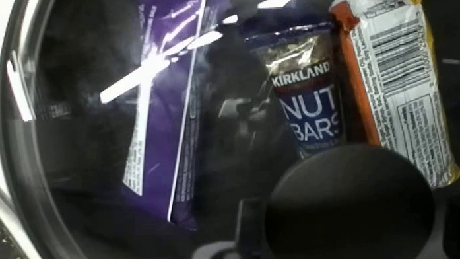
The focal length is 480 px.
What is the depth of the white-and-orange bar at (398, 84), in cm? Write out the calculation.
Real size ≈ 3.9 cm
Endpoints: (355, 95), (436, 76)
Apparent size = √((436 − 355)² + (95 − 76)²) = 83 px
Depth = focal length × real size ÷ apparent size = 480 × 3.9 ÷ 83 = 22.6 cm
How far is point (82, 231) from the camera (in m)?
0.252
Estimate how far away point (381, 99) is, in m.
0.232
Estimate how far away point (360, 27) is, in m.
0.221
